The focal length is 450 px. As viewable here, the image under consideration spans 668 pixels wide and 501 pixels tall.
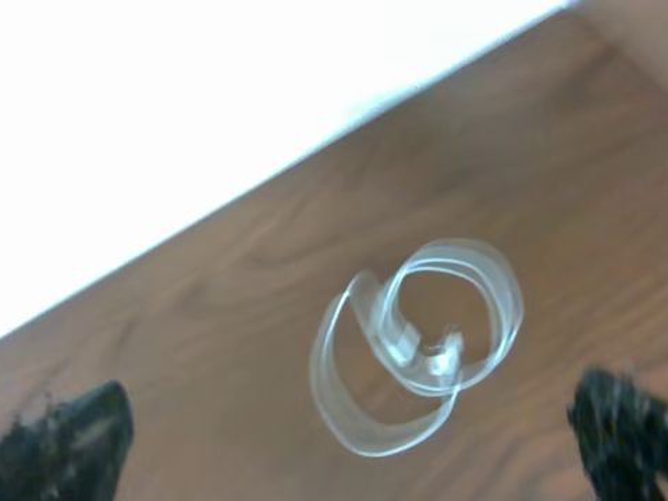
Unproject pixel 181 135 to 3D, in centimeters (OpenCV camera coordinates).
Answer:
(-13.0, -9.8, 38.4)

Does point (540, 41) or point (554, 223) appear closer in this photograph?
point (554, 223)

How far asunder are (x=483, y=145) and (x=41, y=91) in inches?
13.66

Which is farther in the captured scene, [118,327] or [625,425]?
[118,327]

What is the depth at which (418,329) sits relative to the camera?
365mm

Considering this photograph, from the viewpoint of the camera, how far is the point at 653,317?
0.32 meters

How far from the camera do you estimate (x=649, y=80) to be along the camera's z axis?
1.240ft

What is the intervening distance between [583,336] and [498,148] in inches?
6.77

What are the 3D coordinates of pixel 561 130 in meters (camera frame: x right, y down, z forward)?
(0.196, -0.104, 0.386)

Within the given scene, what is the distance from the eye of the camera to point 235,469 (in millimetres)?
369

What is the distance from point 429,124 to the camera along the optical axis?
0.43 m

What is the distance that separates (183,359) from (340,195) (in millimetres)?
211

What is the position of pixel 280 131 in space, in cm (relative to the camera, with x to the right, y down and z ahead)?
(-5.1, -11.3, 42.8)

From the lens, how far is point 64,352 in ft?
1.51

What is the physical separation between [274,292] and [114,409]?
12.68 inches

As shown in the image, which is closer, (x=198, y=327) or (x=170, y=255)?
(x=198, y=327)

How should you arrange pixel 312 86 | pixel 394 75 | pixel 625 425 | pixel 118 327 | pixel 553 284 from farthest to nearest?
pixel 118 327, pixel 394 75, pixel 312 86, pixel 553 284, pixel 625 425

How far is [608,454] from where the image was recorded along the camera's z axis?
82 millimetres

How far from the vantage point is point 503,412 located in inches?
12.84

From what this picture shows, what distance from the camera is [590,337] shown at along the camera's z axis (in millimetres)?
326

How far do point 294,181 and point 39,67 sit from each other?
0.23 meters

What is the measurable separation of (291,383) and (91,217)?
0.24 metres

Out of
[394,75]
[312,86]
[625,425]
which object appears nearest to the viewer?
[625,425]
